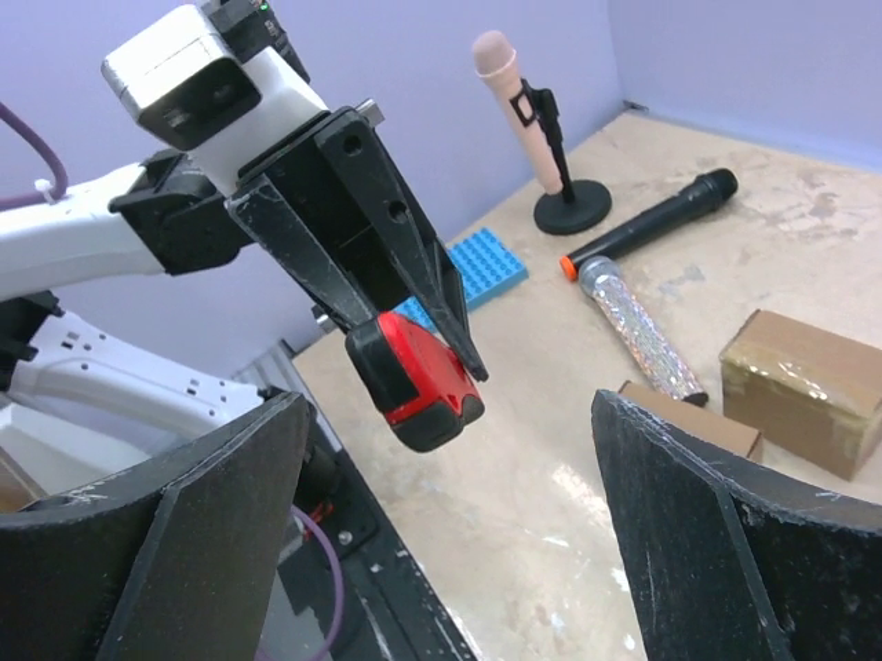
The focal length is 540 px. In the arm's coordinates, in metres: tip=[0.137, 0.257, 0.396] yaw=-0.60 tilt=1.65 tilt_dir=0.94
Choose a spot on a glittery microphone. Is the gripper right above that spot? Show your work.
Glittery microphone: pixel (659, 361)
Going straight down, the gripper lands at: (446, 403)
Error right in the image ≈ 0.092 m
Error up in the image ≈ 0.273 m
Image right, in the arm's axes = (cos(yaw), sin(yaw)) = (cos(-0.60), sin(-0.60)) = (0.825, -0.565)
Image up, in the arm's axes = (-sin(yaw), cos(yaw)) = (0.565, 0.825)
Move = error right · image right + error up · image up = 0.092 · (0.825, -0.565) + 0.273 · (0.565, 0.825) = (0.230, 0.173) m
Goal = tip + move = (0.137, 0.257) + (0.230, 0.173) = (0.367, 0.430) m
Distance to move = √(0.230² + 0.173²) = 0.288 m
Lined up (within 0.02 m)? 0.288 ≥ 0.02, so no
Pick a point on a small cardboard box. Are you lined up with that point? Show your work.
Small cardboard box: pixel (804, 384)
Going straight down, the gripper lands at: (446, 403)
Error right in the image ≈ 0.178 m
Error up in the image ≈ 0.168 m
Image right, in the arm's axes = (cos(yaw), sin(yaw)) = (cos(-0.60), sin(-0.60)) = (0.825, -0.565)
Image up, in the arm's axes = (-sin(yaw), cos(yaw)) = (0.565, 0.825)
Move = error right · image right + error up · image up = 0.178 · (0.825, -0.565) + 0.168 · (0.565, 0.825) = (0.242, 0.038) m
Goal = tip + move = (0.137, 0.257) + (0.242, 0.038) = (0.379, 0.295) m
Distance to move = √(0.242² + 0.038²) = 0.245 m
Lined up (within 0.02 m)? 0.245 ≥ 0.02, so no
